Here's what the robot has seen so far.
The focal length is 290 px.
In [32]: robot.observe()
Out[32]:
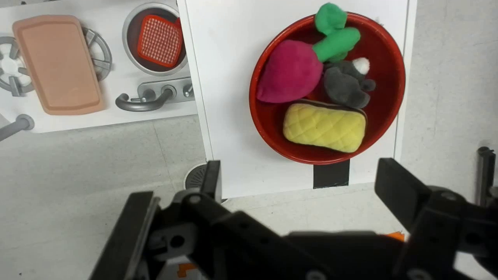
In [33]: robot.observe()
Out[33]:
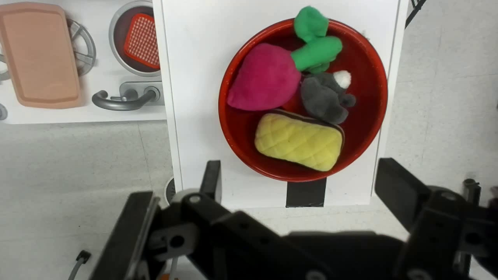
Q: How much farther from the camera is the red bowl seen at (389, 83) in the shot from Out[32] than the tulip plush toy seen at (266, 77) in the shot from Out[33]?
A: 1.7in
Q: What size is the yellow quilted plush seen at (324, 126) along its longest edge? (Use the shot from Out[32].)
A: 3.3in
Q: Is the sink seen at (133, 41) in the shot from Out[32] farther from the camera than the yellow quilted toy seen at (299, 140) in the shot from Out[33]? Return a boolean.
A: true
